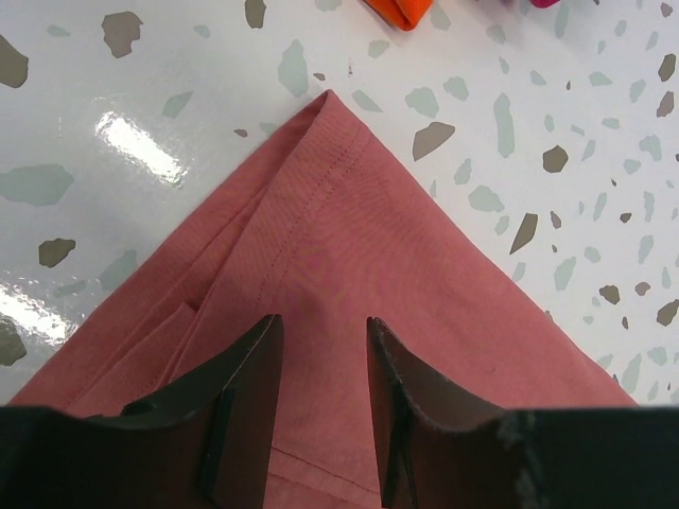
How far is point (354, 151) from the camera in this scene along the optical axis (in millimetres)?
167

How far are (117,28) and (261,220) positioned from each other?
84 mm

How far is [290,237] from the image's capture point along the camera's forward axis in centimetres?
16.2

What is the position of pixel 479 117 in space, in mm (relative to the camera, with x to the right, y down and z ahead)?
(66, -70, 204)

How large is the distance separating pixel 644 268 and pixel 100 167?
0.300 meters

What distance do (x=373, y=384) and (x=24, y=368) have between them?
0.400 ft

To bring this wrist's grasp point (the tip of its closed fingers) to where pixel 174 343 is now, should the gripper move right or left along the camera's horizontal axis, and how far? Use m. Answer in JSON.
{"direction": "left", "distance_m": 0.054}

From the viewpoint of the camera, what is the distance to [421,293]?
19.0 cm

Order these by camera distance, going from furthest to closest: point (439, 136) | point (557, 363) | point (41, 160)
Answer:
point (557, 363) > point (439, 136) > point (41, 160)

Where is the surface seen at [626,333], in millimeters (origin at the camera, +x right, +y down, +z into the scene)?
(174, 47, 255)

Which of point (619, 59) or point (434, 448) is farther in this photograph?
point (619, 59)

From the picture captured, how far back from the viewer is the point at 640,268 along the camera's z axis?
25.6cm

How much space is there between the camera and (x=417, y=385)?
0.280 feet

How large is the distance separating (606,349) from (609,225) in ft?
0.247

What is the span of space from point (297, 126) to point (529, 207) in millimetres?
132

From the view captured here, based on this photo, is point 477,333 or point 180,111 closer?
point 180,111

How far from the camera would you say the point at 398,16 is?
6.86 inches

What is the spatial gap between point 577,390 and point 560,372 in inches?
0.71

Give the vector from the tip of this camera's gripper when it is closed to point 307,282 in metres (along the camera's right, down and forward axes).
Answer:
(-0.008, -0.014, 0.019)

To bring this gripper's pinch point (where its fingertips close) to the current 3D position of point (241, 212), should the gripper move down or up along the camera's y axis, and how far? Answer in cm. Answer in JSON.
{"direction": "up", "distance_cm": 4.2}

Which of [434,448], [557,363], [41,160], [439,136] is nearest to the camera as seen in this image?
[434,448]

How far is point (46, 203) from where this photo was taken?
0.140 metres

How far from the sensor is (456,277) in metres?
0.193

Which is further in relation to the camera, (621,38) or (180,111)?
(621,38)

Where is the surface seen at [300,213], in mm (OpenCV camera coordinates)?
(-18, -17, 162)

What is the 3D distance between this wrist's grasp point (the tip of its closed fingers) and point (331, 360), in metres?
0.033

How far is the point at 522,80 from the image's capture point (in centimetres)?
21.3
